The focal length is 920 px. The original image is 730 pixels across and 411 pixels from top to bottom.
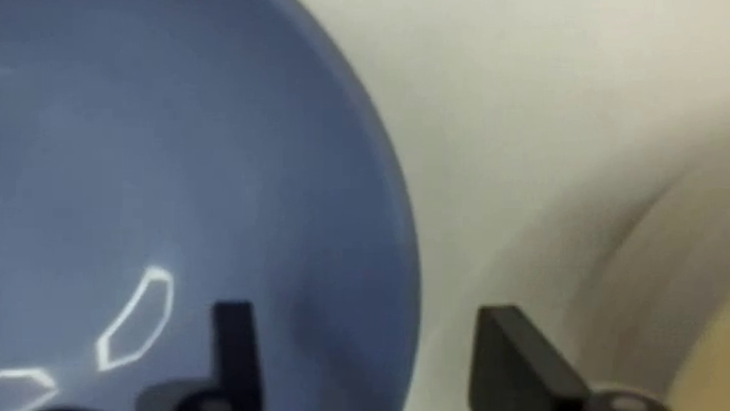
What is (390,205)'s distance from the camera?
148mm

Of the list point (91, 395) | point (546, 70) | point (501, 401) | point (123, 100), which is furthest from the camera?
point (546, 70)

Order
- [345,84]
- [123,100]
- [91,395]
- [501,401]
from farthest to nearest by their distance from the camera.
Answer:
[91,395], [123,100], [501,401], [345,84]

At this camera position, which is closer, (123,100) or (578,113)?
(123,100)

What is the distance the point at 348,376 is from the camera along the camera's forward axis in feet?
0.562

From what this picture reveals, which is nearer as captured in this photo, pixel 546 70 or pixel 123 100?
pixel 123 100

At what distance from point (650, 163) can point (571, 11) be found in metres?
0.046

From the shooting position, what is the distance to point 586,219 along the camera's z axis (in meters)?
0.248

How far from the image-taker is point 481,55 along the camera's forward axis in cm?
22.7

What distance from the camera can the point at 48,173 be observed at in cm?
19.6

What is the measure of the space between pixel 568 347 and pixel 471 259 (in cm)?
3.9

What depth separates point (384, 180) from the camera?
0.146 meters

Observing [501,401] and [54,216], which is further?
[54,216]

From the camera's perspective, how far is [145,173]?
7.79 inches

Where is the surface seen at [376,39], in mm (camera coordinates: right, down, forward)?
(2, -38, 219)

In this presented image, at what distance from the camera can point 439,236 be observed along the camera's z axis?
0.238 metres

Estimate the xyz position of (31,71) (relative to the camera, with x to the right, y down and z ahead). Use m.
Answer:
(-0.068, -0.028, 0.182)

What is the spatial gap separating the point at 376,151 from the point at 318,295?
4.5 cm

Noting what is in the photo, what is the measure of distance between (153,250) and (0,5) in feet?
0.220

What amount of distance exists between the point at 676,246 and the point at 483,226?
50 millimetres

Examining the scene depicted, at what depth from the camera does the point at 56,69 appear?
18.2 cm

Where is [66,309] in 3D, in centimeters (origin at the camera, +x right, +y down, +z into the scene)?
(-7.0, 2.4, 20.7)

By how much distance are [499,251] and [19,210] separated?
0.121 meters
